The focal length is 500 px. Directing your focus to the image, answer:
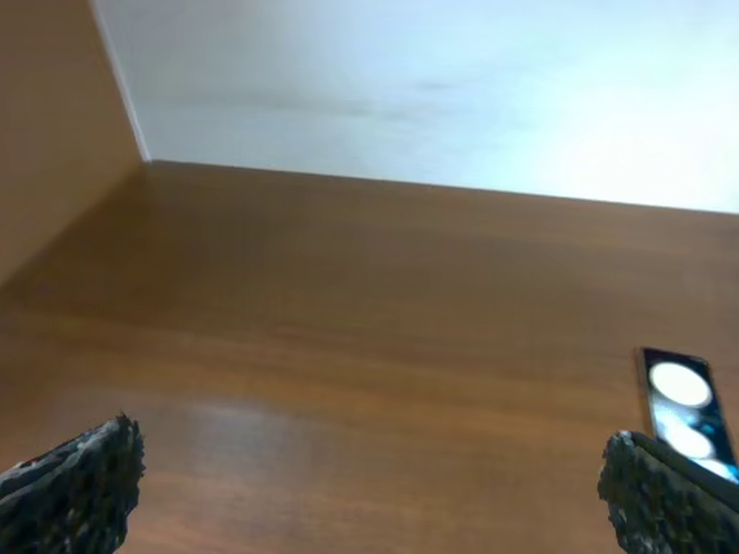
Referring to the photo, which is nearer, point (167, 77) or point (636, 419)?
point (636, 419)

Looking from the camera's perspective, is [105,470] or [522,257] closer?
[105,470]

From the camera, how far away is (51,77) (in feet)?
2.335

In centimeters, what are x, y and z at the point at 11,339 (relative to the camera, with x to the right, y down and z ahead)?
(-40.4, 7.0, 57.1)

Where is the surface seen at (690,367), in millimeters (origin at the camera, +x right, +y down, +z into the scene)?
(358, 100, 544)

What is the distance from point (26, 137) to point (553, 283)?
0.734m

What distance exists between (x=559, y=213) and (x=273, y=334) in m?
0.511

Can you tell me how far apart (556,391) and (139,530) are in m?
0.409

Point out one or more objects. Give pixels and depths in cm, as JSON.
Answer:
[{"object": "pale wall", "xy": [507, 93], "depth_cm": 76.2}]

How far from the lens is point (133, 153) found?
90.5cm

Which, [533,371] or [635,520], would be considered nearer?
[635,520]

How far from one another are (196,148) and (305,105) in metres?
0.229

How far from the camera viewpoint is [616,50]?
2.293ft

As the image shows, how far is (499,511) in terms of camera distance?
42.1 cm

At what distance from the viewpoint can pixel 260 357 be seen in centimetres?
55.6

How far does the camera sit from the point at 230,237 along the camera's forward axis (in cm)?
74.1

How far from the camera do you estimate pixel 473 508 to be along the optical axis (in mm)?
422

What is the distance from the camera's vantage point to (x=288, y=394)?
516 mm
